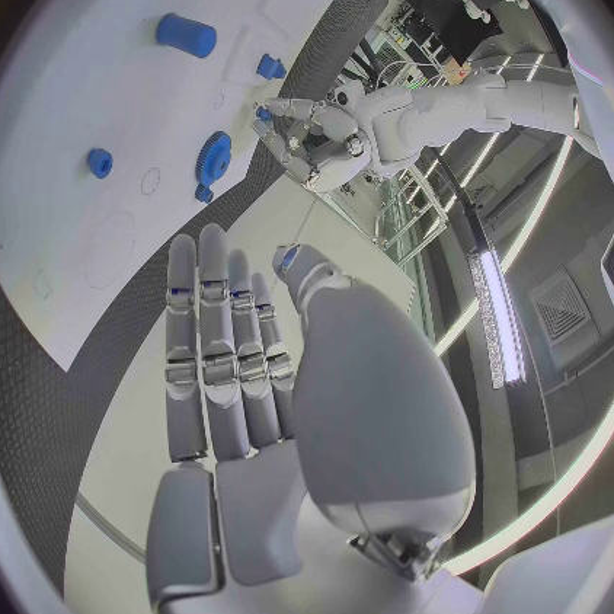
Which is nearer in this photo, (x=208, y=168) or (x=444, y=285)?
(x=208, y=168)

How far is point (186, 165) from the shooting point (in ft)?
0.597

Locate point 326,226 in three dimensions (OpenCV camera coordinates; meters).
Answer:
(0.127, -0.429, 1.259)

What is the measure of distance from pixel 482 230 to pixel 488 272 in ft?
0.411

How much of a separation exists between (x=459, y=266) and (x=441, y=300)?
0.479 m

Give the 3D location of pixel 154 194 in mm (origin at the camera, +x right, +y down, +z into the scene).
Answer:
(-157, -95, 157)

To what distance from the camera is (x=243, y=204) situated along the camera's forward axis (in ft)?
1.583

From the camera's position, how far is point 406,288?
1.400 metres

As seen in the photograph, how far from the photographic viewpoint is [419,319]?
2.329 m

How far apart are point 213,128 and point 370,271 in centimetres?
125.8

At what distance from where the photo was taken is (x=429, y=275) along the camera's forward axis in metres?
2.606

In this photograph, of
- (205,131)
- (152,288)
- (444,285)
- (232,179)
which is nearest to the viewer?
(205,131)

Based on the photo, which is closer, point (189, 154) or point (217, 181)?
point (189, 154)

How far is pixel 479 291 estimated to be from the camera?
507 millimetres

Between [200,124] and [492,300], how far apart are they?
761 millimetres

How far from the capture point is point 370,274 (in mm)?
1311

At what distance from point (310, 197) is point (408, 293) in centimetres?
92.4

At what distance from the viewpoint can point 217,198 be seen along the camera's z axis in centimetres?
31.9

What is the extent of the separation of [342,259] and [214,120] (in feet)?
3.737

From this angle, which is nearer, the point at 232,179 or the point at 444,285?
the point at 232,179

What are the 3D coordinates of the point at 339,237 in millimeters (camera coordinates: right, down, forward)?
(216, -371, 1275)

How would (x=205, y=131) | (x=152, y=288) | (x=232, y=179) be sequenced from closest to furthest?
1. (x=205, y=131)
2. (x=152, y=288)
3. (x=232, y=179)

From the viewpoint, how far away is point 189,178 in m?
0.201
